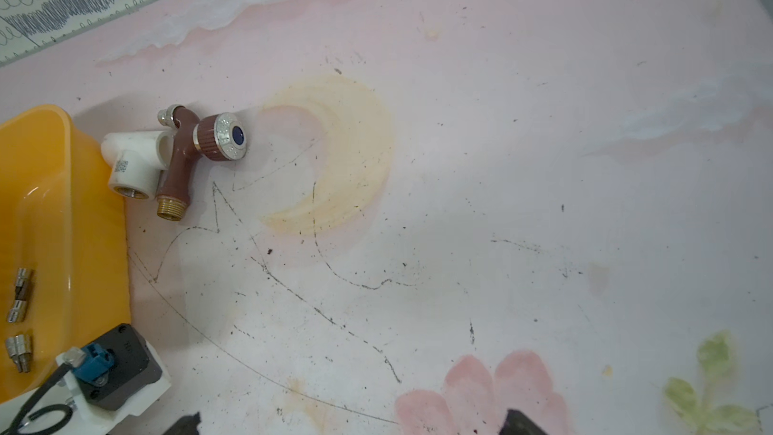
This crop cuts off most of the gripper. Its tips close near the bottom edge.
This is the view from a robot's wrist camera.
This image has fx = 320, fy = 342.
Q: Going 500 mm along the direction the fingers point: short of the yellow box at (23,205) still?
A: No
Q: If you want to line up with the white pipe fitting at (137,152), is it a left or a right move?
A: left
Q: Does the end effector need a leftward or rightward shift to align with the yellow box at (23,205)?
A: left
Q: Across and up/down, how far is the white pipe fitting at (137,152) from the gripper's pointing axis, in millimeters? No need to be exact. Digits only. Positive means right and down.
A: (-195, -30)
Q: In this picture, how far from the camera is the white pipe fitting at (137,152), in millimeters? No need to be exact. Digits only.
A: 293
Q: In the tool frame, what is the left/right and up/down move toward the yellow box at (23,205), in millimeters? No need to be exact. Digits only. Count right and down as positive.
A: (-359, 31)
